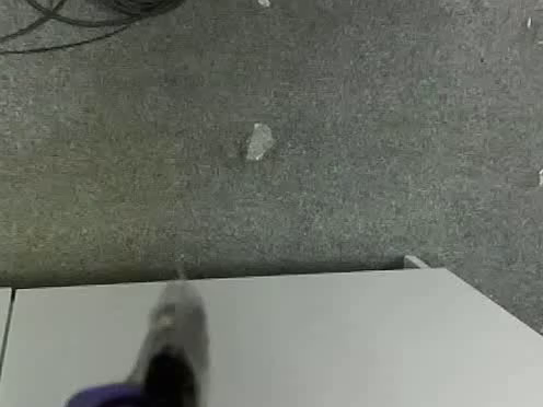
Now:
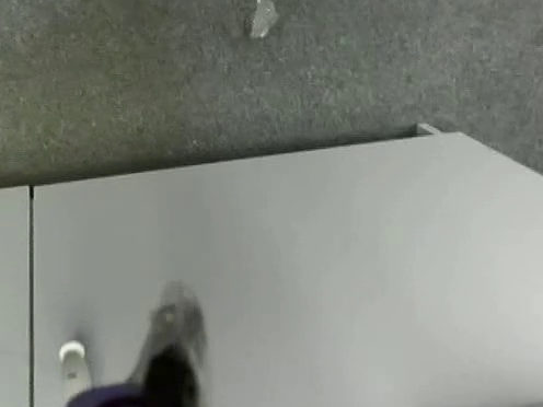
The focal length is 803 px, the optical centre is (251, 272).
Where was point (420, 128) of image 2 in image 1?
[407, 260]
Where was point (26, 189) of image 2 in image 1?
[9, 291]
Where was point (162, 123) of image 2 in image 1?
[152, 234]
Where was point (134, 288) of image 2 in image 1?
hidden
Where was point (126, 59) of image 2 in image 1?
[122, 171]
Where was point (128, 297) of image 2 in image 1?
out of view
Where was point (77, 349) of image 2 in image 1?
out of view
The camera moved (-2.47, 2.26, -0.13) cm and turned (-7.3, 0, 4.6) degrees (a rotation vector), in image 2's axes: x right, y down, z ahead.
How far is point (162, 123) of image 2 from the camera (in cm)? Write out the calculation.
In image 1: (152, 234)
Lens distortion: small
With the camera's turn undone = (152, 234) rotated by (7.3, 0, -4.6) degrees = (144, 139)
Disparity in x = 144 - 162 = -18 px
Pixels from centre = 144 - 251 = -107 px
Depth = (focal length * move right - pixels from centre * move ahead) / disparity = (803 * (-2.47) - (-107) * (-0.13)) / (-18) = (-1983.41 - 13.91) / (-18) = -1997.32 / (-18) = 111.0 cm
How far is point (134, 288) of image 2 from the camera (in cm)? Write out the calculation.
In image 1: hidden, so can't triangulate
Estimated depth ~ 68.6 cm
